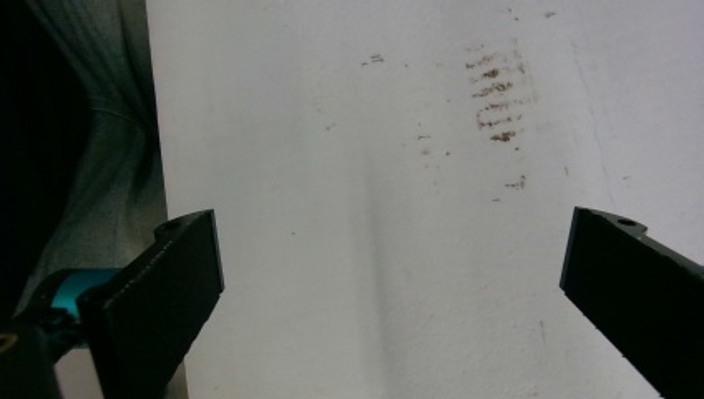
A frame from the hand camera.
depth from camera for the point at [168, 160]
[A] 25.6 centimeters [B] 14.1 centimeters
Answer:
A
The point at [585, 338]: less than 50 centimeters from camera?
[A] Yes [B] No
Answer:
A
Give me the range from the camera to the point at [210, 93].
[A] 15.0 centimeters [B] 26.0 centimeters
Answer:
B
Give me the depth of the point at [535, 160].
[A] 14.2 centimeters [B] 24.3 centimeters
Answer:
B
How much distance separates the camera from the point at [500, 110]?
[A] 49.4 centimeters [B] 24.7 centimeters [C] 12.4 centimeters
Answer:
B
